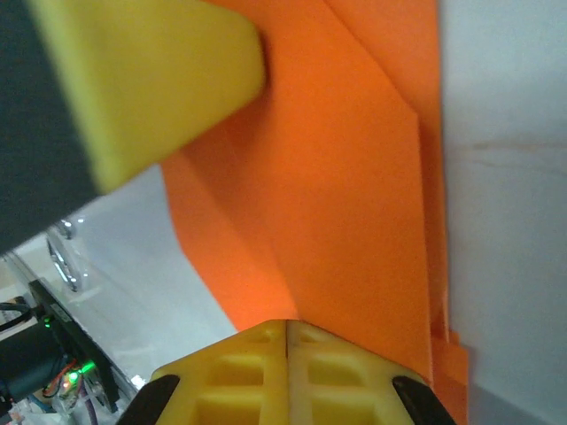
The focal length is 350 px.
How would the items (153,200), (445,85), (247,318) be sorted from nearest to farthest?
1. (445,85)
2. (247,318)
3. (153,200)

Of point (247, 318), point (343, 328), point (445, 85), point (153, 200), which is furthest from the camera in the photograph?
point (153, 200)

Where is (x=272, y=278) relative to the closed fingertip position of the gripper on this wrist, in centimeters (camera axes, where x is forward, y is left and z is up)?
(0.5, 0.4, 1.5)

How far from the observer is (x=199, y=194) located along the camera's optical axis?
0.365ft

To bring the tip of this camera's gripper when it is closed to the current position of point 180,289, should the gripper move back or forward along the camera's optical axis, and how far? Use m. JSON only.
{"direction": "forward", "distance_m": 0.055}

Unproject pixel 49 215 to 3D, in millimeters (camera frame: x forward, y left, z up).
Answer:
(58, 39, -1)

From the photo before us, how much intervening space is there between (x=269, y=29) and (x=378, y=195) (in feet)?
0.133

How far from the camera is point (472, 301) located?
2.50 inches

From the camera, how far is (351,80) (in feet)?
0.209

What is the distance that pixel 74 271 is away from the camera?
26.7cm

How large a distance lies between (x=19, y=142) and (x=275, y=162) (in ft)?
0.161

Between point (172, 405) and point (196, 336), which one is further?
point (196, 336)

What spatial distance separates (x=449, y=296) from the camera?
0.066 metres

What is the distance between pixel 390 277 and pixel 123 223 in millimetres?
138

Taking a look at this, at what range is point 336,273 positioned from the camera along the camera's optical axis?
7.8 centimetres

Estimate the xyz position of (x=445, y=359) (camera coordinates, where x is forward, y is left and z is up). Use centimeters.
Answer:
(6.9, -3.3, -2.9)

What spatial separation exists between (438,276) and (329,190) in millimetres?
27

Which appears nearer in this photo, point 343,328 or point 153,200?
point 343,328

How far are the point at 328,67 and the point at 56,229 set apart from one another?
270mm

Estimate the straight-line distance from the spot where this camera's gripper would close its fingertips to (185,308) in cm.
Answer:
7.3

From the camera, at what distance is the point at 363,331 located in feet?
0.249

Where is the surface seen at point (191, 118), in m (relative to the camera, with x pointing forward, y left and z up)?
(0.063, 0.016, 0.017)

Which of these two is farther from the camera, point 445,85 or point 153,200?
point 153,200

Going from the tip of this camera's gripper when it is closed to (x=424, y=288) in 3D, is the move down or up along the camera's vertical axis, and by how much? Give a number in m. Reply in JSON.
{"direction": "up", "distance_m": 0.019}

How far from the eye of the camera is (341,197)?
2.84 inches

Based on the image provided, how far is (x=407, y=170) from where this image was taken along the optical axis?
0.062 m

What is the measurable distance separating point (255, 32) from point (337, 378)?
73 millimetres
